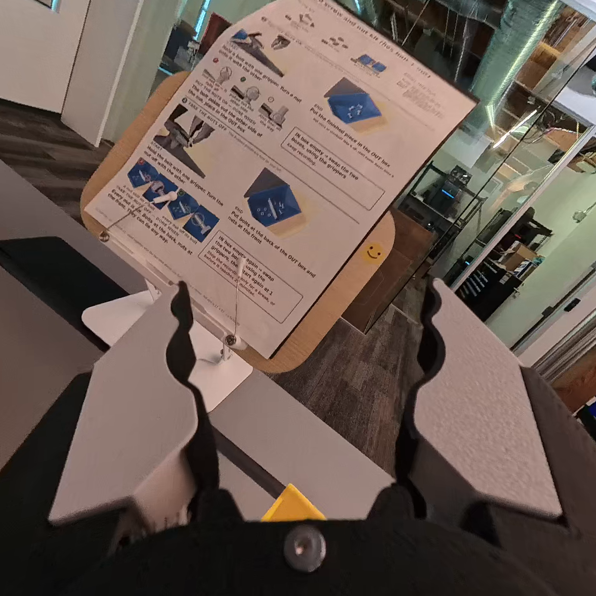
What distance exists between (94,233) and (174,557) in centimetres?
45.4

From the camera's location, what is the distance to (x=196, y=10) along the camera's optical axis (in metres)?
3.646

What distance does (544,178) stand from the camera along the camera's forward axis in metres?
3.467

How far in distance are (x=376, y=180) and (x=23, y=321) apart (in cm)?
44.9

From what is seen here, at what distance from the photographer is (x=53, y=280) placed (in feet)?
1.675

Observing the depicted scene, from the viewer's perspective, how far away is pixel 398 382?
2.517m

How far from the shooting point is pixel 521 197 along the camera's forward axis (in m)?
4.410

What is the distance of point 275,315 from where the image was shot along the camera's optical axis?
1.279 feet

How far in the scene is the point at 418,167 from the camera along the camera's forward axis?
383 mm

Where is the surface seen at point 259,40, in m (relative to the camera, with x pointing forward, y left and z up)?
(0.424, 0.044, 0.304)

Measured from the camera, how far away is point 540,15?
2.920 meters

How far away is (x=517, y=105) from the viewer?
4844 mm

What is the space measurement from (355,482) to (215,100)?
21.39 inches

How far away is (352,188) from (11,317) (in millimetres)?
429

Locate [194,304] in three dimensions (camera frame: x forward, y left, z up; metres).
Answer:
(0.391, 0.114, -0.009)

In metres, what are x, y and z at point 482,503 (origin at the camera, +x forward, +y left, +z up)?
(0.058, -0.032, -0.036)
